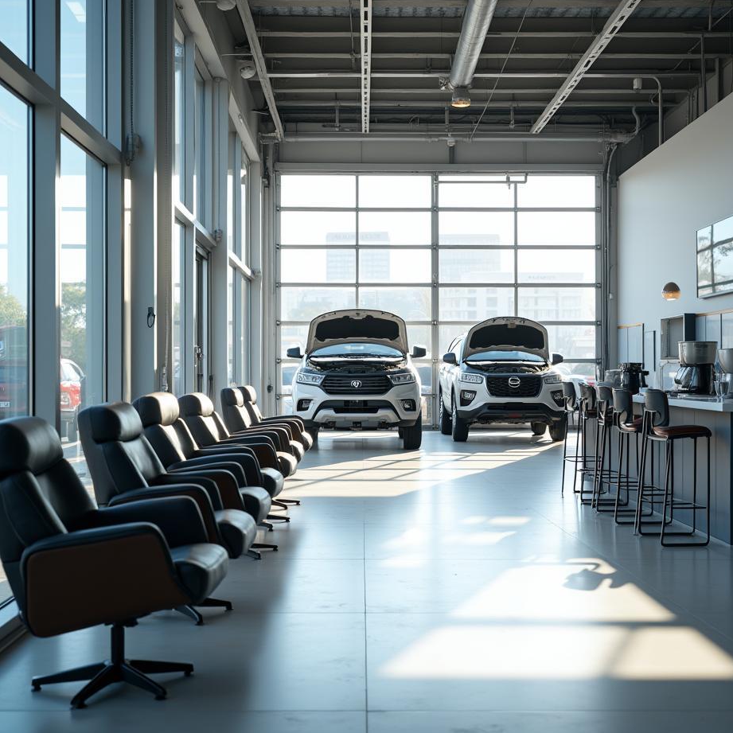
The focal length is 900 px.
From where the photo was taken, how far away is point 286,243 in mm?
15659

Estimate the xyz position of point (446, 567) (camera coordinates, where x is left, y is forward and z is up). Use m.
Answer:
(-0.42, 4.76, -1.07)

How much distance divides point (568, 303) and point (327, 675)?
13395 mm

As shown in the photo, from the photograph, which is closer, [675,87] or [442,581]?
[442,581]

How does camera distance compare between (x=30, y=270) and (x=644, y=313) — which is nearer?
(x=30, y=270)

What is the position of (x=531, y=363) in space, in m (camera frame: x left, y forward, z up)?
(-2.22, 12.06, 0.04)

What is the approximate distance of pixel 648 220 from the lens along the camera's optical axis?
45.2 feet

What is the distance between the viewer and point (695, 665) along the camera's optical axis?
3.16 meters

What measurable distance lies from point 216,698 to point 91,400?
3102 mm

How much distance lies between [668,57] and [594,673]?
10.6 metres

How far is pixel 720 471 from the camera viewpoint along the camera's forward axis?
18.0ft

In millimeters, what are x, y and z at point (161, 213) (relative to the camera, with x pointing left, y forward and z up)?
(1520, 6667, 1132)

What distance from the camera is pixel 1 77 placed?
13.0 feet

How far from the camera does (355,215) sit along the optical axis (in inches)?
618

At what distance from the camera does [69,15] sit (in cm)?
511

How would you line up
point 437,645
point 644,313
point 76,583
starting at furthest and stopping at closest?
point 644,313
point 437,645
point 76,583

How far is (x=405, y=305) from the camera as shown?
1574 cm

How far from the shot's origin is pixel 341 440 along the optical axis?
13250 millimetres

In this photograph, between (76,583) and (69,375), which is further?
(69,375)

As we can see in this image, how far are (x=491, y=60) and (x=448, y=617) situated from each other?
10.4 meters

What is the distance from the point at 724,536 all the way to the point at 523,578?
167cm

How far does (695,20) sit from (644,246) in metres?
3.93

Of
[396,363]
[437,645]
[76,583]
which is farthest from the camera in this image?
[396,363]
